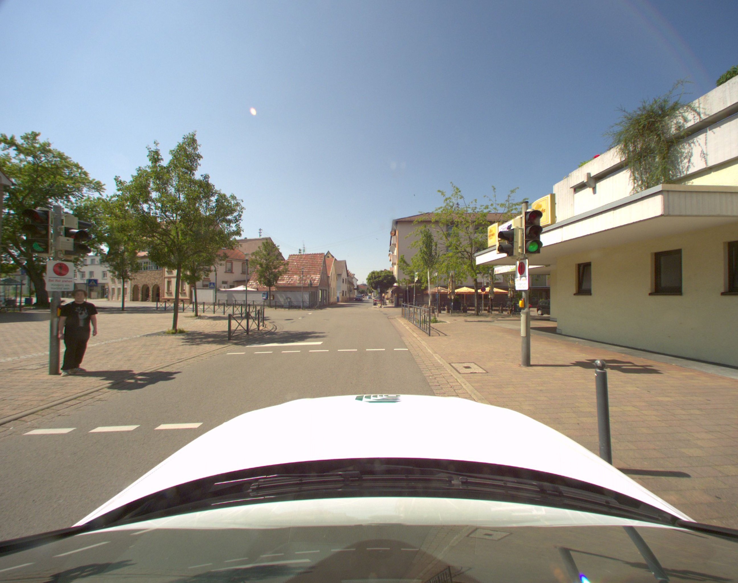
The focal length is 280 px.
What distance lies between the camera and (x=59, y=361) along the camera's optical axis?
6455 mm

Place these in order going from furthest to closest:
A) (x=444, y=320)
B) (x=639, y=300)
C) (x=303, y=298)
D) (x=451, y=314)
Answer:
(x=303, y=298) → (x=451, y=314) → (x=444, y=320) → (x=639, y=300)

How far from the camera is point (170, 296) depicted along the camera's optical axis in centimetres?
4152

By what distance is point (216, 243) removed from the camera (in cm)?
1069

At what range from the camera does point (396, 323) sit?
15558 mm

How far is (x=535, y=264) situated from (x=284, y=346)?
1065cm

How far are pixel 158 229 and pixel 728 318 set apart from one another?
15.8m

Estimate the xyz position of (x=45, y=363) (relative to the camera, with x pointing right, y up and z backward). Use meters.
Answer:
(-7.25, -1.61, -6.09)

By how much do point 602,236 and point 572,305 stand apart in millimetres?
3406

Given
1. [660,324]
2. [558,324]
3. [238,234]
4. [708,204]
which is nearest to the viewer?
[708,204]

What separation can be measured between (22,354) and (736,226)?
1617 centimetres

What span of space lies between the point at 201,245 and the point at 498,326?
42.2 feet

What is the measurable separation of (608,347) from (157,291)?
59.4 m

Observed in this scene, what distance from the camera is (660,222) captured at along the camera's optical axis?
5.16 metres

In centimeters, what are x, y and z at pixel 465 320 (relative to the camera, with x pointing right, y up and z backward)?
(481, -160, -1447)

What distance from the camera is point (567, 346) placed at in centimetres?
711

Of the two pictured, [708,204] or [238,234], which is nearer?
[708,204]

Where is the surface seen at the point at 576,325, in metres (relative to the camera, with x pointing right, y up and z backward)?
(6.55, -1.14, -8.93)

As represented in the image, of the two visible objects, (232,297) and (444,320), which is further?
(232,297)

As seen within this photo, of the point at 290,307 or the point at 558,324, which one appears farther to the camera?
the point at 290,307

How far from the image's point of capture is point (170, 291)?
41524 millimetres

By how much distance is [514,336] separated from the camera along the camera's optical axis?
349 inches

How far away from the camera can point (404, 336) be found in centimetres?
995
